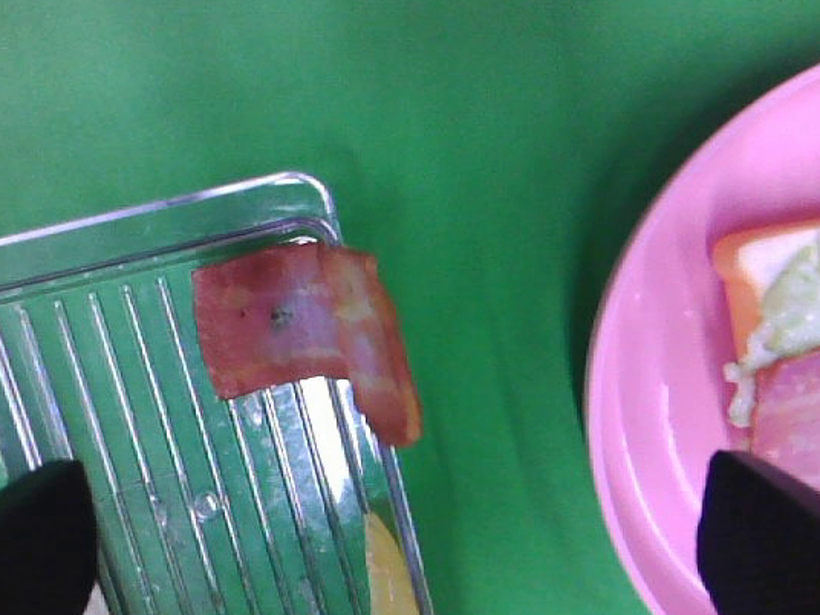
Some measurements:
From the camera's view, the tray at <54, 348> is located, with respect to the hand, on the left.
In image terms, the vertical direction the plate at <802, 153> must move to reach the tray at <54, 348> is down.
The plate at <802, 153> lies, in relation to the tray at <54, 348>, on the right side of it in the image.
